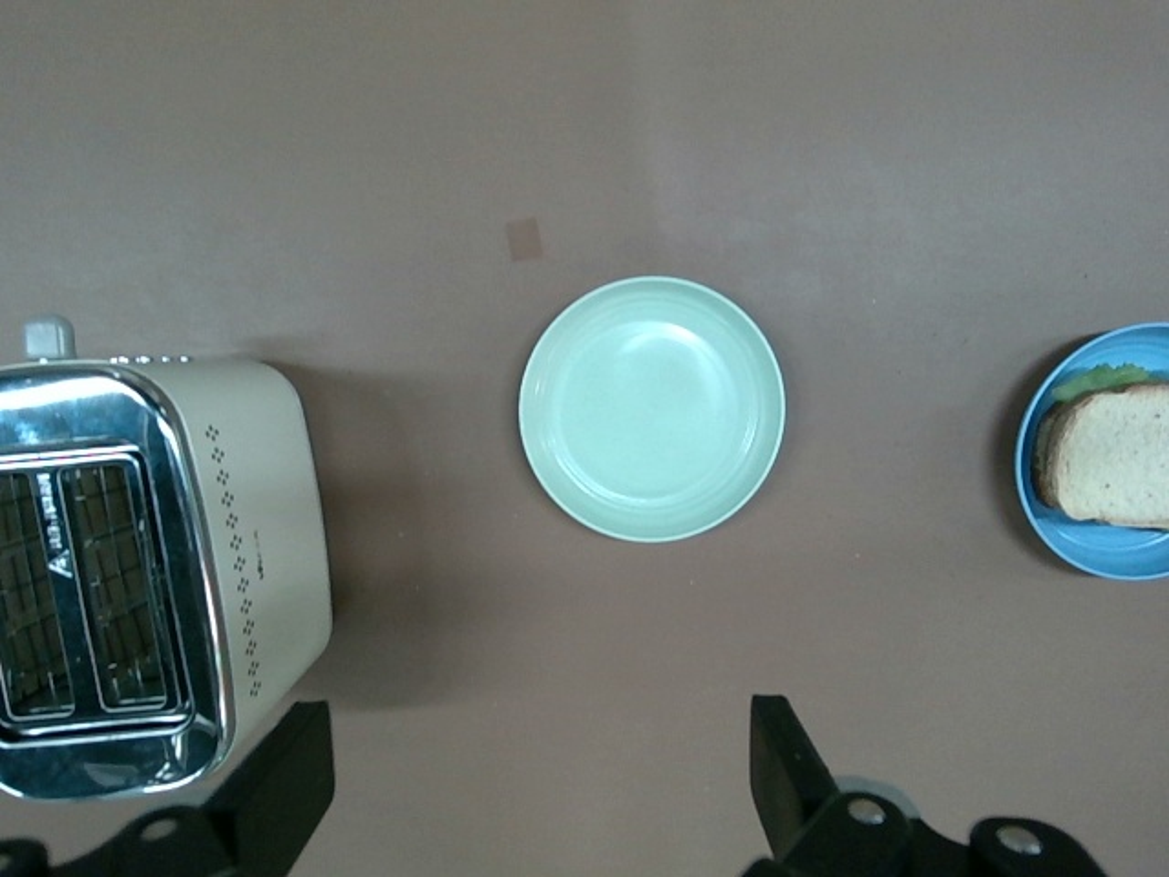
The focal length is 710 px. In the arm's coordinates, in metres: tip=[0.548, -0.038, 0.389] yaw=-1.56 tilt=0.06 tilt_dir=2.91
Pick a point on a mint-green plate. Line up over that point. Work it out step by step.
Mint-green plate: pixel (651, 391)
Where the gripper would land: (584, 454)
Gap right in the image ≈ 0.053 m
Gap up in the image ≈ 0.047 m
Image right, in the arm's axes = (cos(yaw), sin(yaw)) = (cos(-1.56), sin(-1.56)) = (0.011, -1.000)
Image up, in the arm's axes = (-sin(yaw), cos(yaw)) = (1.000, 0.011)
Move = gap right × image right + gap up × image up = 0.053 × (0.011, -1.000) + 0.047 × (1.000, 0.011) = (0.048, -0.052) m
Target = tip + move = (0.548, -0.038) + (0.048, -0.052) = (0.596, -0.090) m
Distance to move = √(0.048² + (-0.052)²) = 0.071 m
Lined up to begin with (within 0.02 m)? 0.071 ≥ 0.02, so no
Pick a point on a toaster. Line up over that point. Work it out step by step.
Toaster: pixel (165, 565)
Where the gripper would land: (584, 454)
Gap right in the image ≈ -0.225 m
Gap up in the image ≈ -0.030 m
Image right, in the arm's axes = (cos(yaw), sin(yaw)) = (cos(-1.56), sin(-1.56)) = (0.011, -1.000)
Image up, in the arm's axes = (-sin(yaw), cos(yaw)) = (1.000, 0.011)
Move = gap right × image right + gap up × image up = -0.225 × (0.011, -1.000) + (-0.030) × (1.000, 0.011) = (-0.032, 0.225) m
Target = tip + move = (0.548, -0.038) + (-0.032, 0.225) = (0.516, 0.187) m
Distance to move = √((-0.032)² + 0.225²) = 0.227 m
Lined up to begin with (within 0.02 m)? 0.227 ≥ 0.02, so no
